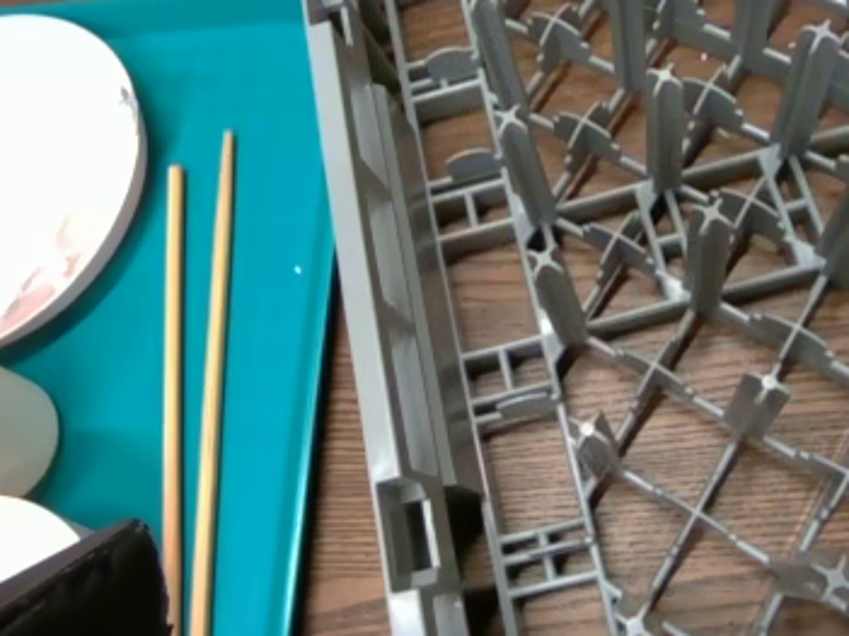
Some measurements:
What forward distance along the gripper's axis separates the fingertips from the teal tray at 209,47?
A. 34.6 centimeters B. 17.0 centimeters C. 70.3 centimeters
A.
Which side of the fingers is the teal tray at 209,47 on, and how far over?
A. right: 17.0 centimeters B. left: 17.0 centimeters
B.
